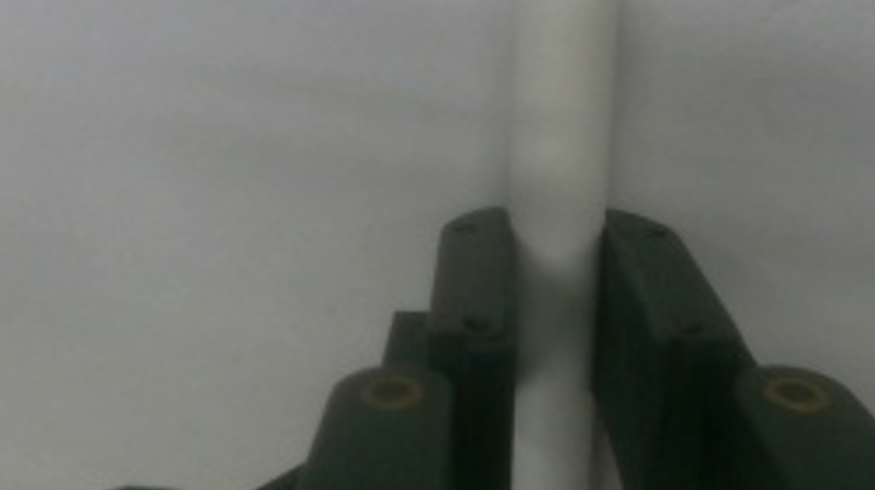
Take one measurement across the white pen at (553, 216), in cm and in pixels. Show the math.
True size: about 1.0 cm
Edges: (511, 214), (602, 219)
Size in the image = sqrt((602 - 511)^2 + (219 - 214)^2) = 91 px
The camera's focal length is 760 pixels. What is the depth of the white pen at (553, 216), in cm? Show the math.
Depth = focal length * true size / size in the image = 760 * 1.0 / 91 = 8.4 cm
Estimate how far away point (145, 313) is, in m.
0.126
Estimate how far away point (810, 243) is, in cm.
10.5
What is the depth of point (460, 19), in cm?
10.6
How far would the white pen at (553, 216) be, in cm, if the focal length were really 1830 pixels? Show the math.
Depth = focal length * true size / size in the image = 1830 * 1.0 / 91 = 20.1 cm
